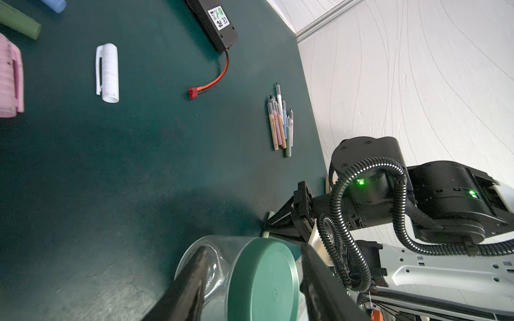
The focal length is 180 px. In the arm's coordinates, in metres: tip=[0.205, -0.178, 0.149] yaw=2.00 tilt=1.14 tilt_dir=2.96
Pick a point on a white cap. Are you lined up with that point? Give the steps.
White cap: at (108, 73)
Going straight down, the gripper lands at: (137, 245)
Offset right in the picture ≈ -0.062 m
Offset up in the picture ≈ 0.149 m
Picture right, in the arm's axes = (cos(yaw), sin(yaw)) = (cos(2.00), sin(2.00)) = (-0.416, 0.909)
Picture up, in the arm's axes = (-sin(yaw), cos(yaw)) = (-0.909, -0.416)
Move = offset right * picture right + offset up * picture up = -0.062 * (-0.416, 0.909) + 0.149 * (-0.909, -0.416) = (-0.110, -0.118) m
Goal = tip + move = (0.205, -0.178) + (-0.110, -0.118) = (0.095, -0.296) m
Distance to move = sqrt((-0.110)^2 + (-0.118)^2) = 0.161 m
Lined up (within 0.02 m)? 0.161 >= 0.02, so no
